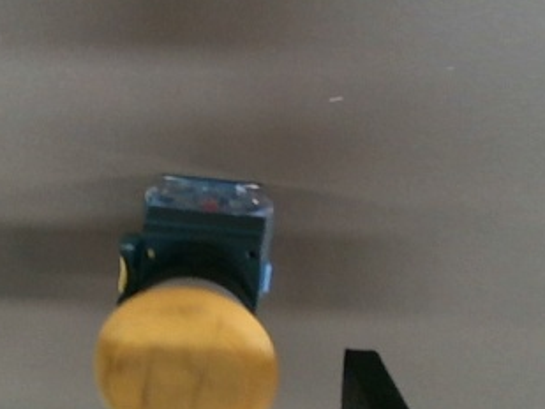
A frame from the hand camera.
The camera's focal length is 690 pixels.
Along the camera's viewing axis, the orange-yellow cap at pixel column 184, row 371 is 14.3 cm out.
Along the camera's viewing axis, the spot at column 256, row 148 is 20.6 cm out.
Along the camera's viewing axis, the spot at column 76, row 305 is 22.5 cm out.
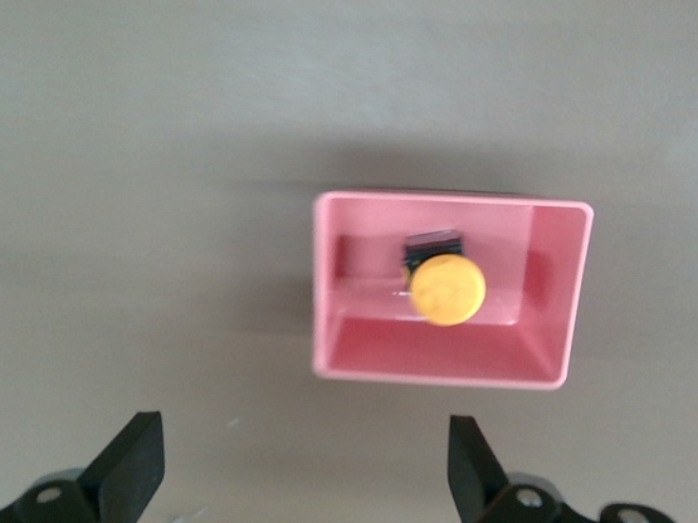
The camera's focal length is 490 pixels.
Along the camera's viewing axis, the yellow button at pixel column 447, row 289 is 26.0 cm out.
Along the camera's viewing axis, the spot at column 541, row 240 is 31.1 cm out.
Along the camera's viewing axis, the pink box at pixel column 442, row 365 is 30.0 cm out.
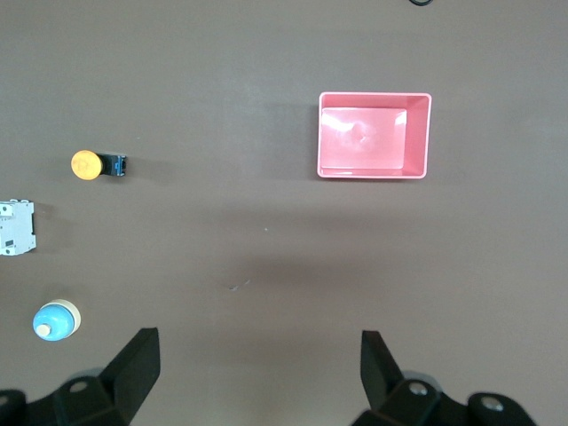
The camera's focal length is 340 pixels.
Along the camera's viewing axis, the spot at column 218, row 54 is 49.7 cm out.
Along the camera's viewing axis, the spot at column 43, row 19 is 49.1 cm out.
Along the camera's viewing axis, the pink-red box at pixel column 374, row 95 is 44.7 cm out.
